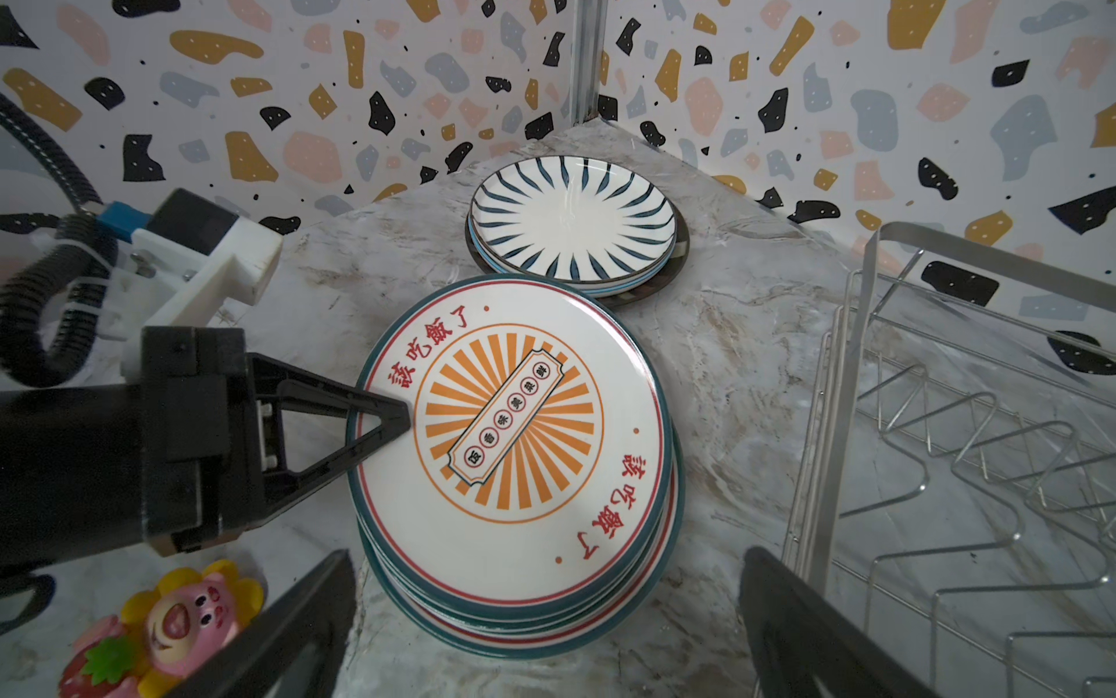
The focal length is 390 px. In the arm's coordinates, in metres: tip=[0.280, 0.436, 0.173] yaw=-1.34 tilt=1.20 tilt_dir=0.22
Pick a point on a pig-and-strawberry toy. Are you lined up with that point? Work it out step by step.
Pig-and-strawberry toy: at (175, 617)
Going straight down, the gripper lands at: (541, 645)
Gap right in the picture ≈ -0.176 m
Gap up in the picture ≈ 0.012 m
Picture right, in the arm's axes = (cos(yaw), sin(yaw)) = (cos(-1.34), sin(-1.34)) = (0.229, -0.973)
Picture up, in the arm's axes = (-sin(yaw), cos(yaw)) = (0.973, 0.229)
Move = gap right × picture right + gap up × picture up = -0.176 × (0.229, -0.973) + 0.012 × (0.973, 0.229) = (-0.029, 0.174) m
New position = tip + move = (0.280, 0.436) + (-0.029, 0.174) = (0.251, 0.610) m
Distance to move = √((-0.029)² + 0.174²) = 0.176 m
Lined up (within 0.02 m)? 0.176 ≥ 0.02, so no
